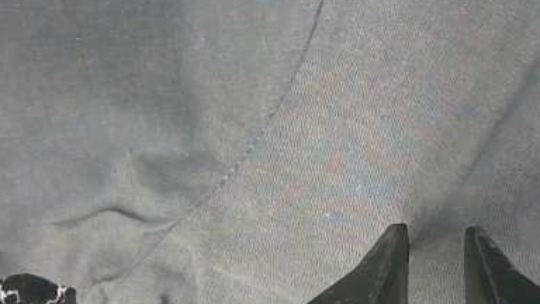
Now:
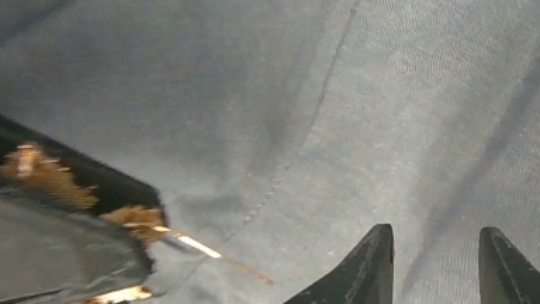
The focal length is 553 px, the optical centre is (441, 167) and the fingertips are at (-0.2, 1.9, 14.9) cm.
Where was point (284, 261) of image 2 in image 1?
[271, 226]
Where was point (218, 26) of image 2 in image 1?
out of view
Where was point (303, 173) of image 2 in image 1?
[291, 121]
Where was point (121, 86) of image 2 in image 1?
[65, 15]
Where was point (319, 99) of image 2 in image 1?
[312, 29]
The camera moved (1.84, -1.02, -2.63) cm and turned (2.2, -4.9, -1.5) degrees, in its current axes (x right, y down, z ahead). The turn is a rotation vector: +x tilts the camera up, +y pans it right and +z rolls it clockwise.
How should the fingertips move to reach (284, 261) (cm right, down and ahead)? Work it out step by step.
Same point in image 1: (271, 226)
Lens distortion: small
Corrected for the turn = (271, 226) rotated by (-2.2, 4.9, 1.5) degrees = (319, 242)
Shift in x = 319 - 284 = 35 px
Pixels from centre = 319 - 441 = -122 px
Depth = (focal length * move right - pixels from centre * move ahead) / shift = (553 * 1.84 - (-122) * (-2.63)) / 35 = (1017.52 - 320.86) / 35 = 696.66 / 35 = 19.9 cm
Right of the camera = (x - centre x) * depth / focal length = (284 - 441) * 19.9 / 553 = -5.6 cm
Down from the camera = (y - centre y) * depth / focal length = (261 - 167) * 19.9 / 553 = 3.4 cm
From the fingertips = (right, down, depth) - fingertips = (-5.6, 3.4, 19.9) - (-0.2, 1.9, 14.9) = (-5.4, 1.5, 5.0) cm
Between the fingers? no
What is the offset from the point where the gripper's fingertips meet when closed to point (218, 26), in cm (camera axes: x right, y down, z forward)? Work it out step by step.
Same point in image 1: out of view, so can't triangulate
Depth ~ 18.9 cm
Right of the camera = (x - centre x) * depth / focal length = (218 - 441) * 18.9 / 553 = -7.6 cm
Down from the camera = (y - centre y) * depth / focal length = (26 - 167) * 18.9 / 553 = -4.8 cm
From the fingertips = (right, down, depth) - fingertips = (-7.6, -4.8, 18.9) - (-0.2, 1.9, 14.9) = (-7.4, -6.7, 4.0) cm
Between the fingers? no
